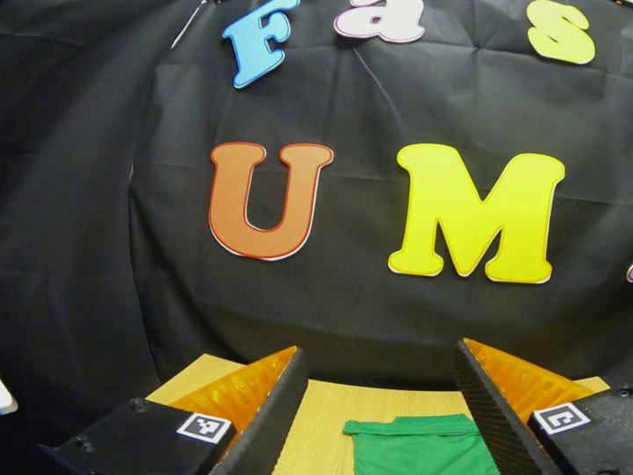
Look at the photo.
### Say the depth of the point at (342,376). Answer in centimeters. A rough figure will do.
roughly 59 cm

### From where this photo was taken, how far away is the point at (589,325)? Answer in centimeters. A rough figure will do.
roughly 42 cm

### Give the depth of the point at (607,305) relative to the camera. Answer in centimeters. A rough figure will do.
roughly 39 cm

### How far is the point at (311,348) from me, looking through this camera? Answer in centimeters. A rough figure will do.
roughly 59 cm

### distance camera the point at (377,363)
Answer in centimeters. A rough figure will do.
roughly 57 cm

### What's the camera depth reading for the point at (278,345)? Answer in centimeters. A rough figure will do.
roughly 61 cm

